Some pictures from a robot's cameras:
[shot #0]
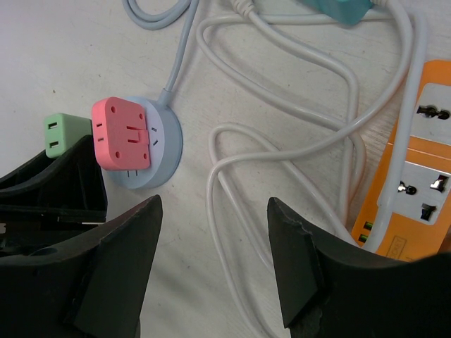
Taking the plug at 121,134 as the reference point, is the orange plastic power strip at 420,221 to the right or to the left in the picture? right
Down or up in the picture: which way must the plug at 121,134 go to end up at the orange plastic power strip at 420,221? down
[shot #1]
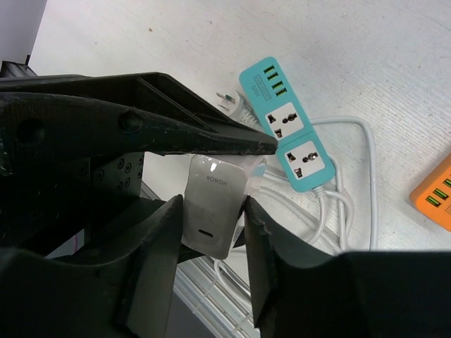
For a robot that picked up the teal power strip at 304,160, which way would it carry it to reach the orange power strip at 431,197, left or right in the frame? right
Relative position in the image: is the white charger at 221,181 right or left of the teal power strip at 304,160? left
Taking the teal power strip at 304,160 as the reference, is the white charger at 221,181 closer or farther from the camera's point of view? closer
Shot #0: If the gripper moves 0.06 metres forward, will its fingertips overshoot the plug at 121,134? Nope
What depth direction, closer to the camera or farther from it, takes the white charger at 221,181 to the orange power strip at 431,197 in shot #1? farther
